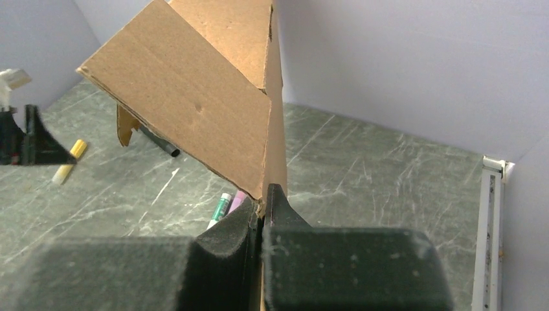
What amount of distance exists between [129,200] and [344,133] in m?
0.50

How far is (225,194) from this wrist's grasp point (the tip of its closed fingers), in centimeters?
43.8

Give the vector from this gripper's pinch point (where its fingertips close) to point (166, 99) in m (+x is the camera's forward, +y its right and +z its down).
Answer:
(-0.062, -0.029, -0.036)

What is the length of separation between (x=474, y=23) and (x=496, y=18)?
2.6cm

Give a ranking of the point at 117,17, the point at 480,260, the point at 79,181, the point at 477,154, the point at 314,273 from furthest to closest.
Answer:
the point at 117,17 → the point at 79,181 → the point at 477,154 → the point at 480,260 → the point at 314,273

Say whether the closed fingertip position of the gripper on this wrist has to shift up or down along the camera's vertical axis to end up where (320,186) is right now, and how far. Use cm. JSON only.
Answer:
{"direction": "down", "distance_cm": 4.8}

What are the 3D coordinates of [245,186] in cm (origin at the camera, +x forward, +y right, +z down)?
(10.0, -1.2, 1.2)

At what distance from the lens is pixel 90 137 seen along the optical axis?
719 millimetres

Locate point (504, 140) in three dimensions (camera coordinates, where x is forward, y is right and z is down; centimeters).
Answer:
(54.4, 44.1, -2.7)

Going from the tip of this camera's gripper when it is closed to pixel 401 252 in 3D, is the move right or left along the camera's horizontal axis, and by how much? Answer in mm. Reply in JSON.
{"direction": "right", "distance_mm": 20}

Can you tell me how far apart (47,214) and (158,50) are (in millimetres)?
704

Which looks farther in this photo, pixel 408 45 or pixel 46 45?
pixel 46 45

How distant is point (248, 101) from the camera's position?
11.4 centimetres

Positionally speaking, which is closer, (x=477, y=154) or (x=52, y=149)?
(x=52, y=149)

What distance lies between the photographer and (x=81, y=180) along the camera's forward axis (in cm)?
64.1

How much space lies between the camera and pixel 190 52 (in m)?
0.10

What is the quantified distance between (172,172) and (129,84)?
0.59m

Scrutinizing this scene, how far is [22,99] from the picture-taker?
76.4 cm

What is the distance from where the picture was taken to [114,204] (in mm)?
595

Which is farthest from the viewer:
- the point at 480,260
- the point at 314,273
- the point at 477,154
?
the point at 477,154

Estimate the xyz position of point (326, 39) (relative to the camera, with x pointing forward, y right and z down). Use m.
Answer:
(0.553, 0.093, -0.225)

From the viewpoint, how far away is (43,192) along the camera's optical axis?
0.63 meters

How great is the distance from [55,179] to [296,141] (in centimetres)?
56.8

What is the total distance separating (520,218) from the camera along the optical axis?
49.3 cm

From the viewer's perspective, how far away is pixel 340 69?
1.941ft

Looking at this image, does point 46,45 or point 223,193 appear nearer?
point 223,193
